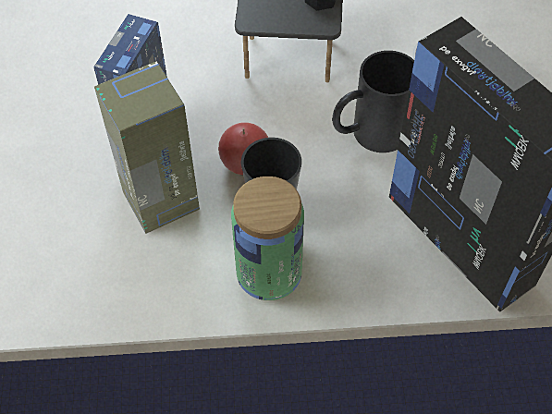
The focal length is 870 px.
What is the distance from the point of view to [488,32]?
4.047ft

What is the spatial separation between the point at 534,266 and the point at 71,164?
1.896 feet

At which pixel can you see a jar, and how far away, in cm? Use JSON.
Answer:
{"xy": [268, 237], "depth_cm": 88.9}

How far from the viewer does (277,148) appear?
1.006 metres

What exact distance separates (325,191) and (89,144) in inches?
12.33

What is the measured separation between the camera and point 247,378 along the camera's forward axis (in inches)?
76.05

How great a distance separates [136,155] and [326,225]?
261 mm

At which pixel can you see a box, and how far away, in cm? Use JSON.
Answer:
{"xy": [150, 145], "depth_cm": 92.9}

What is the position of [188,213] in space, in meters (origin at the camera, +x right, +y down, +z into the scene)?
(-0.108, 0.009, 1.069)

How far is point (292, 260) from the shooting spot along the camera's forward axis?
943 mm

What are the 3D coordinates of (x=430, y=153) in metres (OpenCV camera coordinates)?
(0.166, -0.057, 0.944)

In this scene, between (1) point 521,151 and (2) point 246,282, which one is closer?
(1) point 521,151

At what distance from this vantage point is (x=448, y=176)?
0.936 meters

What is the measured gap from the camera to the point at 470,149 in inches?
34.42

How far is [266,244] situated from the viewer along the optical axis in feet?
2.937

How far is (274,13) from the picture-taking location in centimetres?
112.5

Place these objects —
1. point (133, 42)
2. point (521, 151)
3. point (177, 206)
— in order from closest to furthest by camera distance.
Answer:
1. point (521, 151)
2. point (133, 42)
3. point (177, 206)

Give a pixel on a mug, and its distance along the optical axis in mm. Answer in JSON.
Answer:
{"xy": [376, 106], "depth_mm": 1049}

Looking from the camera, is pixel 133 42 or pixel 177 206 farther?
pixel 177 206

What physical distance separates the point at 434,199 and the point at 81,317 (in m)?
0.423
